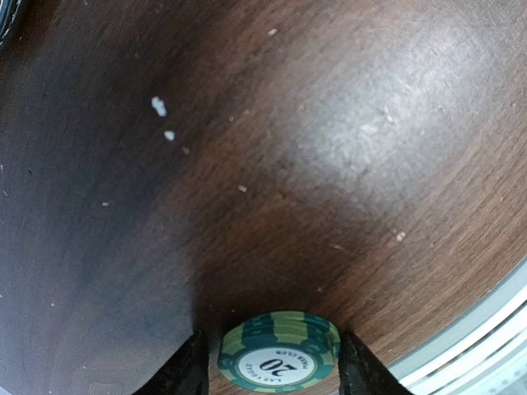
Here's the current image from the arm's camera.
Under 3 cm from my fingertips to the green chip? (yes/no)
Yes.

